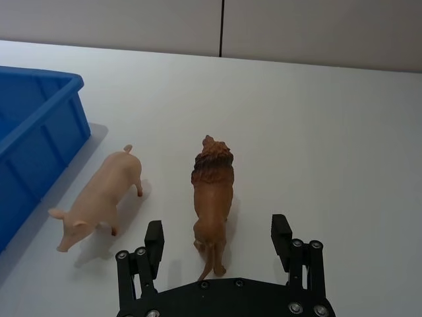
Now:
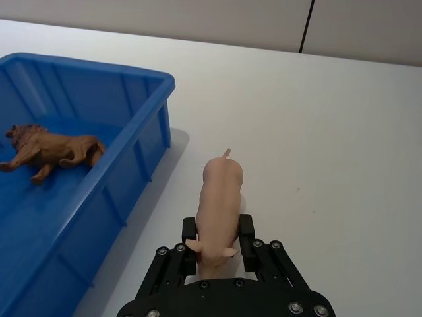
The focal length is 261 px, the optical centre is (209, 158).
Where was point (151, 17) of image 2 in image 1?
[82, 29]
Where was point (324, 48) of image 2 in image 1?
[238, 51]
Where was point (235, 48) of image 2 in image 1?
[161, 54]
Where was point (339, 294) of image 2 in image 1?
hidden
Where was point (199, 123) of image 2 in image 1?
[119, 118]
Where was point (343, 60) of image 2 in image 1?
[254, 61]
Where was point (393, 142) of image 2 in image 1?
[281, 123]
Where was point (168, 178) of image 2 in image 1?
[84, 163]
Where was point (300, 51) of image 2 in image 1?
[219, 55]
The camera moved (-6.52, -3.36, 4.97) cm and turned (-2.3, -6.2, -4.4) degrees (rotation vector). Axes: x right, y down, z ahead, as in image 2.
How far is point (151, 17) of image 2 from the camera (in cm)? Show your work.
In image 1: (82, 29)
Lens distortion: small
With the camera's turn undone = (82, 29) rotated by (2.3, 6.2, 4.4) degrees = (123, 13)
Parallax in x = 123 − 151 = -28 px
Pixels from centre = 123 − 209 = -86 px
Depth = (focal length × move right − pixels from centre × move ahead) / parallax = (261 × (-6.52) − (-86) × 4.97) / (-28) = (-1701.72 − (-427.42)) / (-28) = -1274.3 / (-28) = 45.5 cm
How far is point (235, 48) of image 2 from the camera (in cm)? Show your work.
In image 1: (161, 54)
Lens distortion: small
With the camera's turn undone = (161, 54) rotated by (2.3, 6.2, 4.4) degrees = (198, 41)
Parallax in x = 198 − 235 = -37 px
Pixels from centre = 198 − 209 = -11 px
Depth = (focal length × move right − pixels from centre × move ahead) / parallax = (261 × (-6.52) − (-11) × 4.97) / (-37) = (-1701.72 − (-54.67)) / (-37) = -1647.05 / (-37) = 44.5 cm
